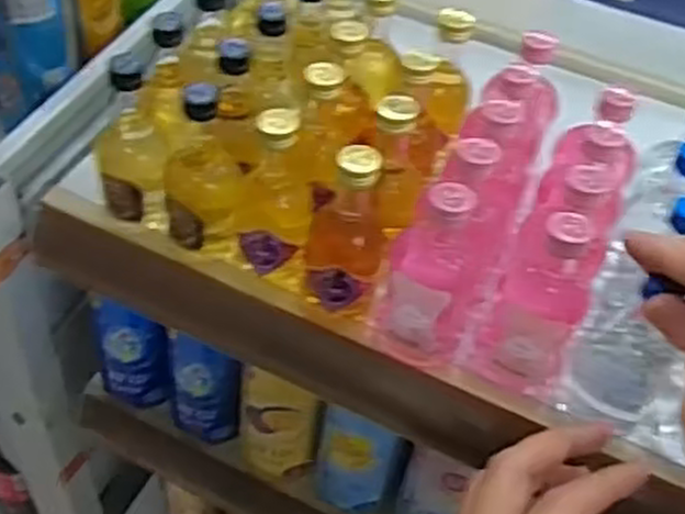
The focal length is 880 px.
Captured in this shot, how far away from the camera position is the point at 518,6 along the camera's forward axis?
0.67 meters

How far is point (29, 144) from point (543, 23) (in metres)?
0.39

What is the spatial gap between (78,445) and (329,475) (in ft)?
0.82

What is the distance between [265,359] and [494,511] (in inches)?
8.22

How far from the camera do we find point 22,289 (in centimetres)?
56.2

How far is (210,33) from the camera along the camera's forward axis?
1.641ft

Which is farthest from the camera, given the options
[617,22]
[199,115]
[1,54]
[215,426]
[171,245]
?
[617,22]

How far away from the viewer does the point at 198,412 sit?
0.60 metres

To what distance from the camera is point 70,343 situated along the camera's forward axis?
2.157 feet

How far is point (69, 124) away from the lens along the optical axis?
22.06 inches

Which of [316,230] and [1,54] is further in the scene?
[1,54]

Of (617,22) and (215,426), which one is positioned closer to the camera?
(215,426)

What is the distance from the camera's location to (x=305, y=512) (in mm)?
622

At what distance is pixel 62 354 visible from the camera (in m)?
0.65

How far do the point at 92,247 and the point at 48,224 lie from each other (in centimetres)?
2.9

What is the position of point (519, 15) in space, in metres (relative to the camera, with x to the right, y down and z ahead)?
(0.133, -0.181, 0.667)

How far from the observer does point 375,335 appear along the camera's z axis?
0.45 metres

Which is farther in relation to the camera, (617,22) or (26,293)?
(617,22)

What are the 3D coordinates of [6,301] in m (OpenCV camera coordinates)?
(-0.217, 0.029, 0.554)

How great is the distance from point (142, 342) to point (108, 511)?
35.6 cm

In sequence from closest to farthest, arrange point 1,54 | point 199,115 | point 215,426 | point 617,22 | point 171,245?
1. point 199,115
2. point 171,245
3. point 1,54
4. point 215,426
5. point 617,22

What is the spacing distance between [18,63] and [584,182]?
14.26 inches

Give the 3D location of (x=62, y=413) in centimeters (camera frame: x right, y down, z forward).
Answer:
(-21.7, 12.1, 66.8)
